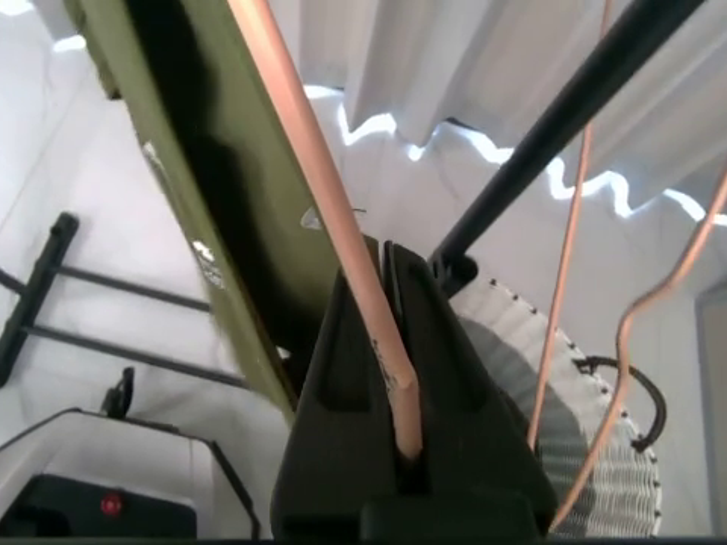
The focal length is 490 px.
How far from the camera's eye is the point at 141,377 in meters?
1.039

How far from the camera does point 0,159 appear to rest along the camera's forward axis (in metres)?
1.144

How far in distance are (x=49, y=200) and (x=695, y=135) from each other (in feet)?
5.111

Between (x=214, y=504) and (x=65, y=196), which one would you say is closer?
(x=214, y=504)

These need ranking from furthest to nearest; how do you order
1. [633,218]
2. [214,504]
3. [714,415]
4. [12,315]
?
[633,218] > [714,415] > [12,315] > [214,504]

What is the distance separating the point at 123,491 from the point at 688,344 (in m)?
1.339

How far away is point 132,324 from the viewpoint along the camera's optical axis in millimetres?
1073

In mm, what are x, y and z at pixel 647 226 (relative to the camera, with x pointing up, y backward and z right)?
(130, -1410, 798)

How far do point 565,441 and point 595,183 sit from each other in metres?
0.815

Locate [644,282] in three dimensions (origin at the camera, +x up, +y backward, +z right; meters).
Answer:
(-0.026, -1.339, 0.750)

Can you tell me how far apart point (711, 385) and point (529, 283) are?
497mm

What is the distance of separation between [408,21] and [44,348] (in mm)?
1043

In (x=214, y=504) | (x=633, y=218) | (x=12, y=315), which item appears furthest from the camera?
(x=633, y=218)

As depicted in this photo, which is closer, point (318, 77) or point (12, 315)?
point (12, 315)

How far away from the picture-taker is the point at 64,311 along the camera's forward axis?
1.056 metres

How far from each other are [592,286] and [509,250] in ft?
0.785

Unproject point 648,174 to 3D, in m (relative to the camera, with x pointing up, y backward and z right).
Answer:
(0.262, -1.340, 0.763)

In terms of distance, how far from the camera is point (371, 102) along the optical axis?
1229 millimetres

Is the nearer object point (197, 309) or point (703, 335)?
point (197, 309)

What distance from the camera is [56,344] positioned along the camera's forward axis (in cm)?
103.0

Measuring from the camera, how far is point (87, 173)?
3.848ft

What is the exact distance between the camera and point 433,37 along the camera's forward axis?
103.1 centimetres

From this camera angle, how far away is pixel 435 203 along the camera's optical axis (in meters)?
1.312
